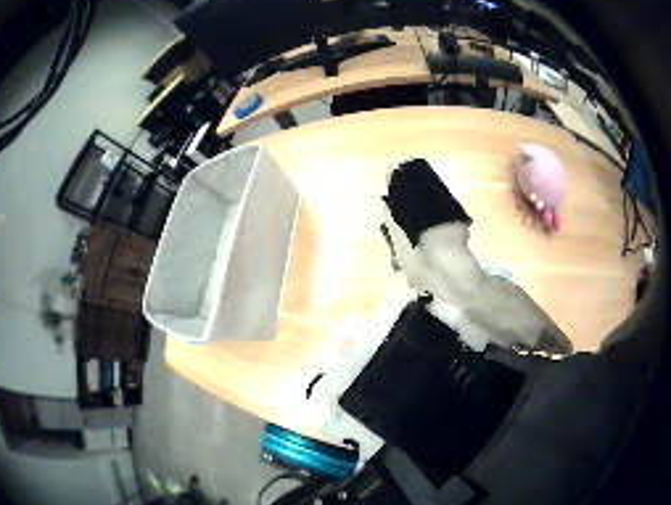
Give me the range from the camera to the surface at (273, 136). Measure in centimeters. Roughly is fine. 58 centimeters.
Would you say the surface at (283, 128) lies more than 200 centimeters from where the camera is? No.
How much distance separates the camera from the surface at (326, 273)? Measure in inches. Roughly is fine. 14 inches.
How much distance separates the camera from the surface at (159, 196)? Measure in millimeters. 1913 millimeters.
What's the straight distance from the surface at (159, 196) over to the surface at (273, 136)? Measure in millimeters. 2441 millimeters.
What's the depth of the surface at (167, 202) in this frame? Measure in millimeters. 2022 millimeters.
